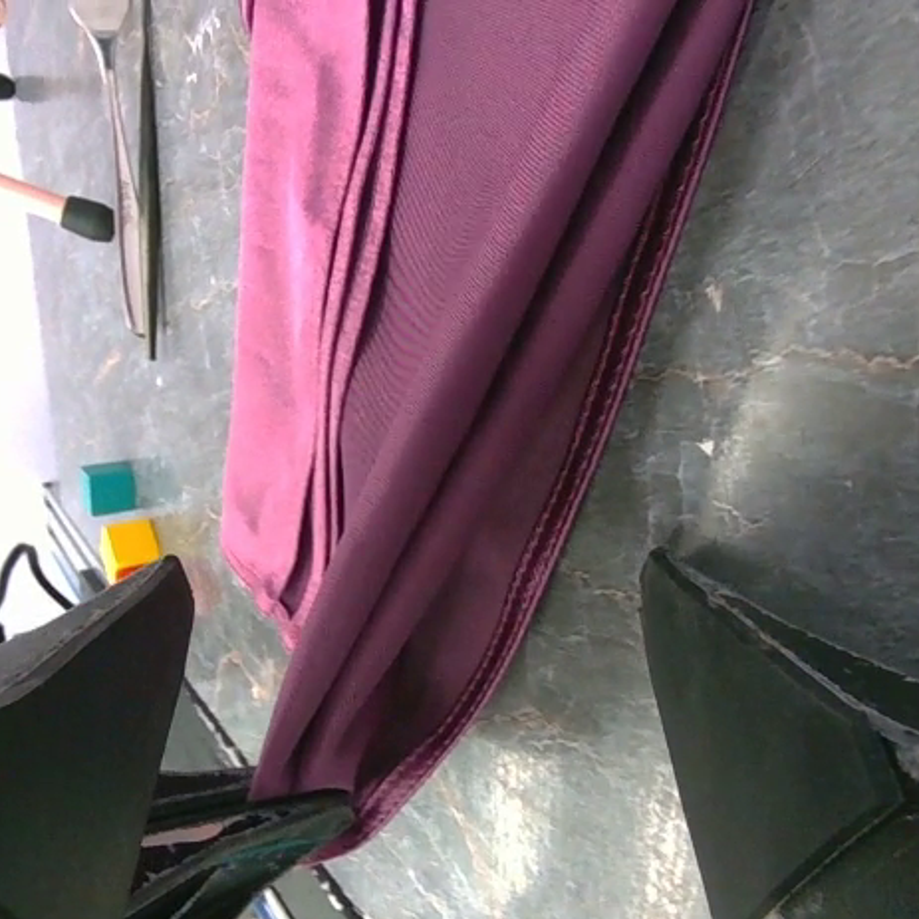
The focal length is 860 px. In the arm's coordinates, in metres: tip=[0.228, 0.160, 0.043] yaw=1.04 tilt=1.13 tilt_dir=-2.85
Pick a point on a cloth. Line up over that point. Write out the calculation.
Cloth: at (483, 130)
Spot straight below the gripper: (574, 542)
Error right in the image ≈ -0.027 m
Error up in the image ≈ 0.079 m
Image right, in the arm's axes = (cos(yaw), sin(yaw)) = (cos(1.04), sin(1.04)) = (0.506, 0.862)
Image up, in the arm's axes = (-sin(yaw), cos(yaw)) = (-0.862, 0.506)
Move = error right × image right + error up × image up = -0.027 × (0.506, 0.862) + 0.079 × (-0.862, 0.506) = (-0.082, 0.017) m
Goal = tip + move = (0.228, 0.160) + (-0.082, 0.017) = (0.146, 0.177) m
Distance to move = √((-0.082)² + 0.017²) = 0.084 m
Lined up before moving (within 0.02 m)? 0.084 ≥ 0.02, so no
